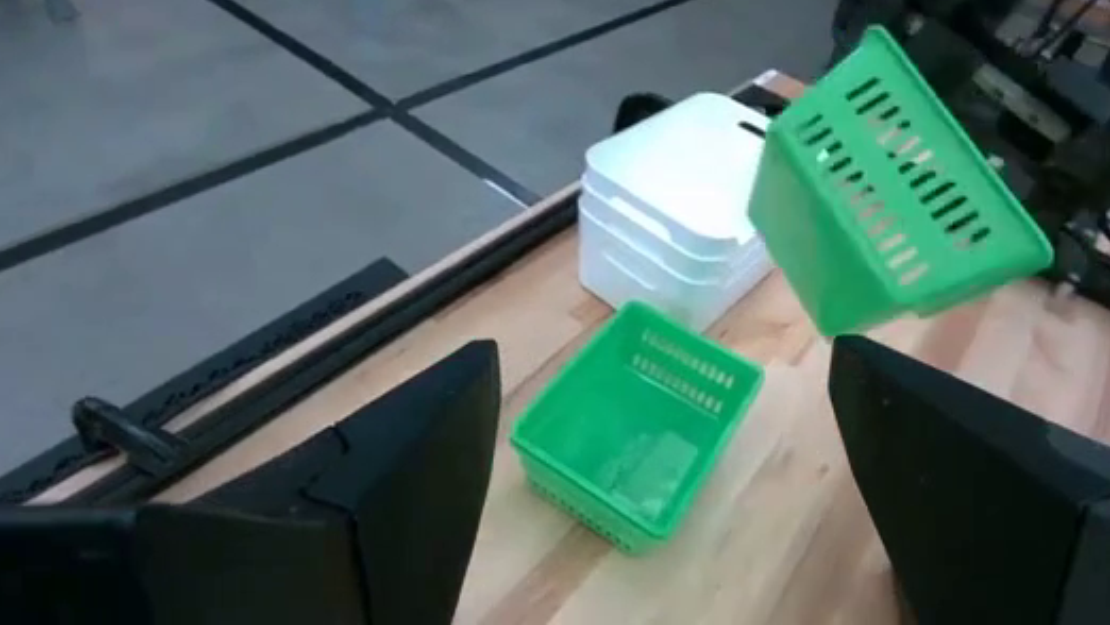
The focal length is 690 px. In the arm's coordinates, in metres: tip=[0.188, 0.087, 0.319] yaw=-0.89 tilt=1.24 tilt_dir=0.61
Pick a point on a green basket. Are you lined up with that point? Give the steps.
Green basket: at (621, 434)
Spot straight below the gripper: below the picture
Error right in the picture ≈ 0.066 m
Error up in the picture ≈ 0.229 m
Picture right, in the arm's axes = (cos(yaw), sin(yaw)) = (cos(-0.89), sin(-0.89)) = (0.629, -0.777)
Picture up, in the arm's axes = (-sin(yaw), cos(yaw)) = (0.777, 0.629)
Move = error right * picture right + error up * picture up = 0.066 * (0.629, -0.777) + 0.229 * (0.777, 0.629) = (0.219, 0.093) m
Target = tip + move = (0.188, 0.087) + (0.219, 0.093) = (0.407, 0.180) m
Distance to move = sqrt(0.219^2 + 0.093^2) = 0.238 m
Lined up (within 0.02 m)? 0.238 >= 0.02, so no
